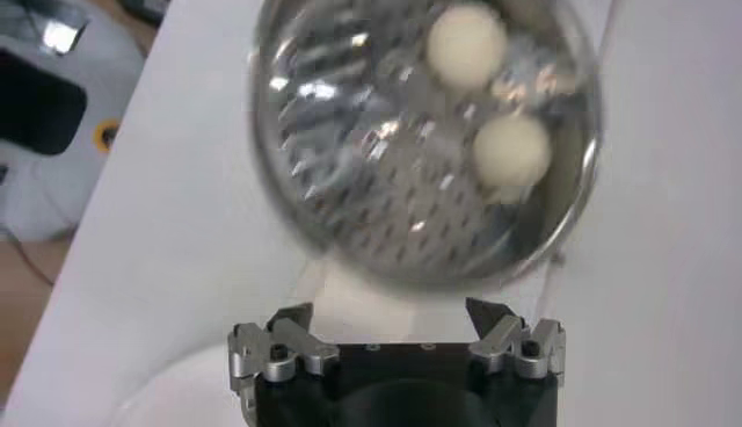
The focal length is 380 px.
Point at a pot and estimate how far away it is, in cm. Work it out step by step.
Location: (406, 219)
Edge pixels: (255, 143), (599, 143)
Size in pixels = 599 − 255 = 344 px
Actual size ≈ 28.8 cm
Distance = focal length × actual size / size in pixels = 380 × 28.8 / 344 = 31.8 cm
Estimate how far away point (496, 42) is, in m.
0.326
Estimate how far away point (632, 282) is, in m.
0.596
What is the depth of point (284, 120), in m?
0.320
